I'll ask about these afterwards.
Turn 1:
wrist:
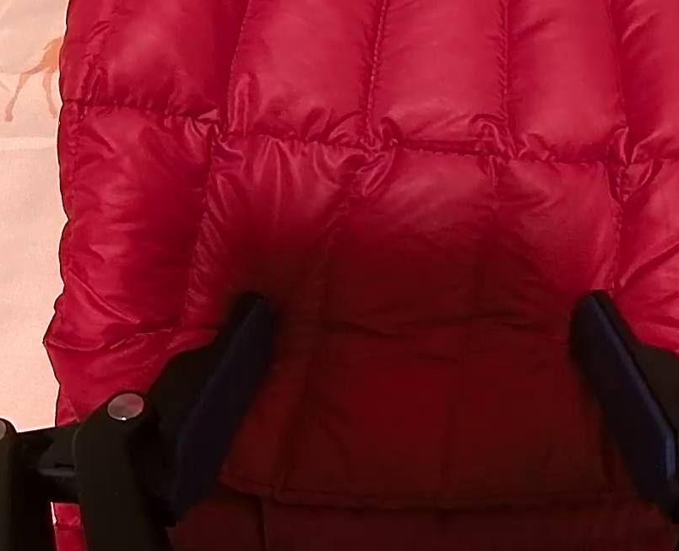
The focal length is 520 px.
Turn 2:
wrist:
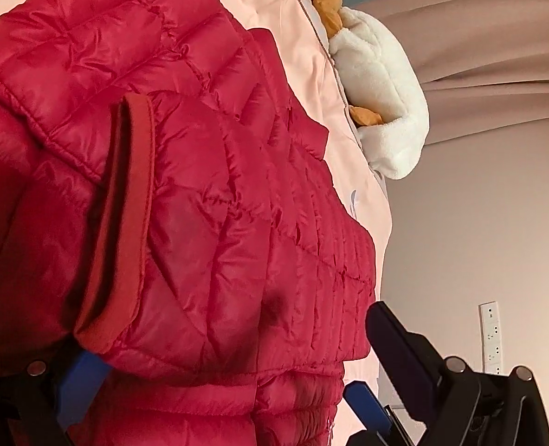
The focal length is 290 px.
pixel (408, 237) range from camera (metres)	1.250
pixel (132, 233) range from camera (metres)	0.081
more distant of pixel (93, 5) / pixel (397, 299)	pixel (397, 299)
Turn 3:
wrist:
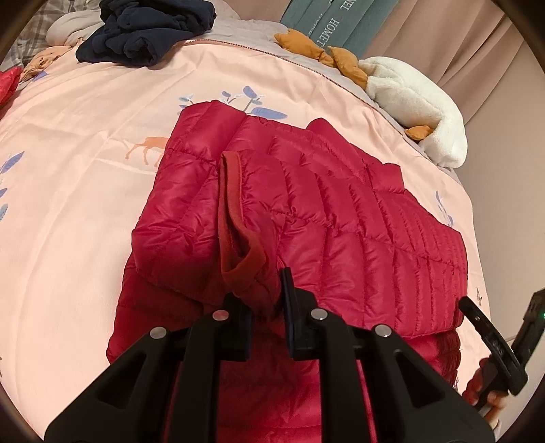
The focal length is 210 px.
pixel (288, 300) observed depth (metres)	0.088
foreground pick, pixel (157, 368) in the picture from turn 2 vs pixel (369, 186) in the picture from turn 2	pixel (157, 368) in the picture from turn 2
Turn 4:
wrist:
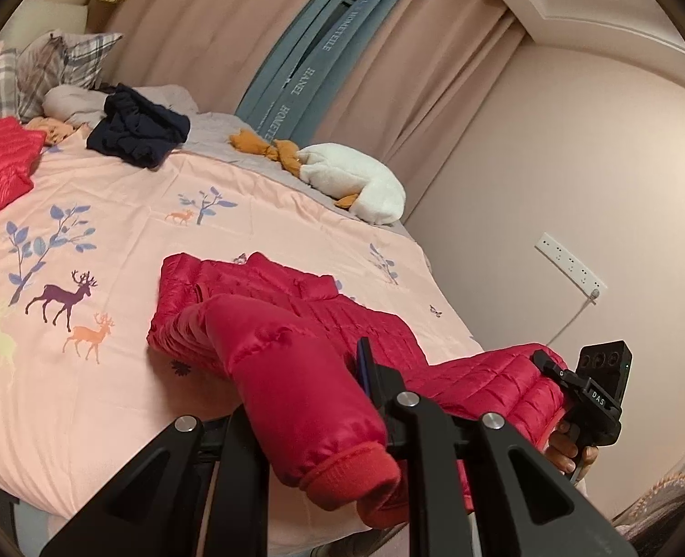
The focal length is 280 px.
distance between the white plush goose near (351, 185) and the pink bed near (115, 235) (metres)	0.829
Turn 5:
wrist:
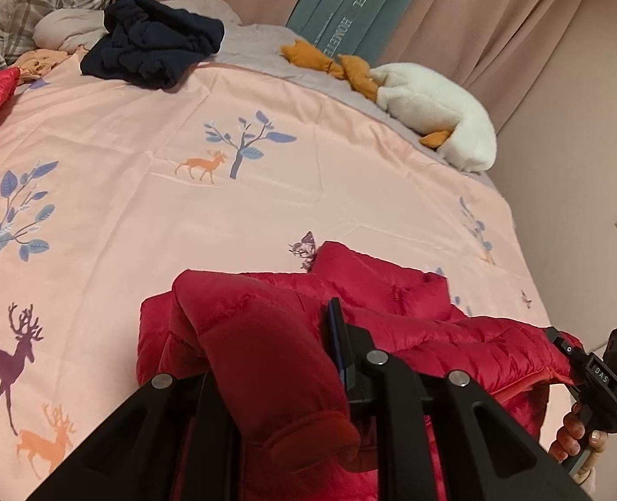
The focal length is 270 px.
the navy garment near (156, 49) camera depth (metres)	0.331
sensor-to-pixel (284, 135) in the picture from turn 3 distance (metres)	0.208
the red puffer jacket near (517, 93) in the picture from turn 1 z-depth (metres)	0.106
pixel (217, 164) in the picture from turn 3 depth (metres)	0.144
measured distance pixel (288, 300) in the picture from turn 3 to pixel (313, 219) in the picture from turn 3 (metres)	0.065
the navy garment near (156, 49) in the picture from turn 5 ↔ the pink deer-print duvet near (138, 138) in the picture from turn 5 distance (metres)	0.219
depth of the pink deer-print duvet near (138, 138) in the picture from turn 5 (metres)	0.300
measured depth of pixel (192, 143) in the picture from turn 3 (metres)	0.137
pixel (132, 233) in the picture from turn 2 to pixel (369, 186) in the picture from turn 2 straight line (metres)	0.709
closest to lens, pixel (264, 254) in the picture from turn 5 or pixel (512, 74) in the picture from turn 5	pixel (264, 254) in the picture from turn 5
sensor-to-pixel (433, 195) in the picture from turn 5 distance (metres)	0.601
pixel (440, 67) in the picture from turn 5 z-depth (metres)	0.992
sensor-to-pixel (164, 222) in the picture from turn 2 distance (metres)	0.089
